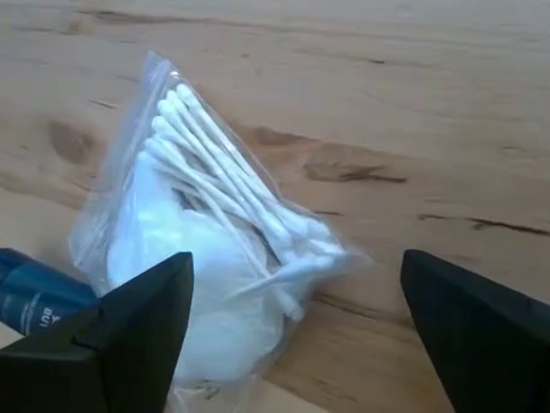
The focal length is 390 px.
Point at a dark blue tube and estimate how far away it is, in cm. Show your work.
Position in the image: (20, 296)
Edges: (12, 328), (43, 264)
Size in pixels = √((43 - 12)² + (328 - 264)²) = 71 px
Physical size ≈ 2.9 cm
Distance from the camera = focal length · physical size / size in pixels = 390 · 2.9 / 71 = 15.9 cm
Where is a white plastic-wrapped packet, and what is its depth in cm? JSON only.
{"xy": [207, 232], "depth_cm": 12.6}
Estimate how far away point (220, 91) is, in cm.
14.1
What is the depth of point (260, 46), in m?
0.13
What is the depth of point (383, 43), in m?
0.11
